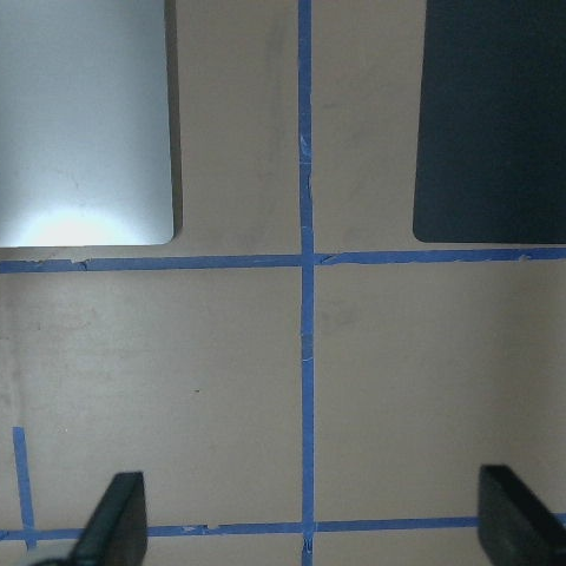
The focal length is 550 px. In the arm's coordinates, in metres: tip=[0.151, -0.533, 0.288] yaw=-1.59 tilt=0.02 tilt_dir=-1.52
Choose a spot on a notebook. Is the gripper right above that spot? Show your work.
Notebook: pixel (31, 118)
Spot straight below the gripper: (276, 314)
Offset right in the picture: about -0.184 m
Offset up in the picture: about 0.157 m
Picture right, in the arm's axes = (cos(yaw), sin(yaw)) = (cos(-1.59), sin(-1.59)) = (-0.019, -1.000)
Picture up, in the arm's axes = (-sin(yaw), cos(yaw)) = (1.000, -0.019)
Move = offset right * picture right + offset up * picture up = -0.184 * (-0.019, -1.000) + 0.157 * (1.000, -0.019) = (0.160, 0.181) m
Target = tip + move = (0.151, -0.533) + (0.160, 0.181) = (0.311, -0.352) m
Distance to move = sqrt(0.160^2 + 0.181^2) = 0.242 m
Lined up (within 0.02 m)? 0.242 >= 0.02, so no
